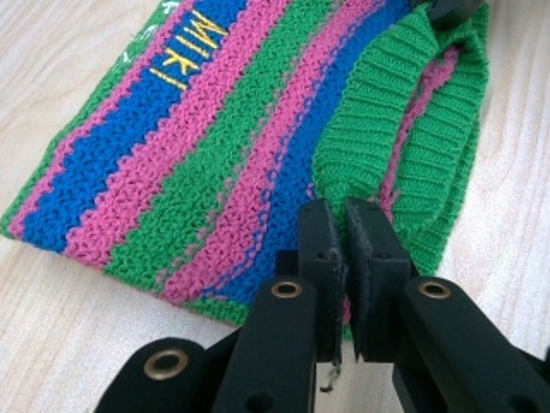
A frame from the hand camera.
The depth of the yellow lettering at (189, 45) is 0.125 m.
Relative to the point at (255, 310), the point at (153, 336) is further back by 0.055 m.
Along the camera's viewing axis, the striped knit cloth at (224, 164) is 0.106 m out.
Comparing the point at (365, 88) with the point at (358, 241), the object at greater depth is the point at (365, 88).
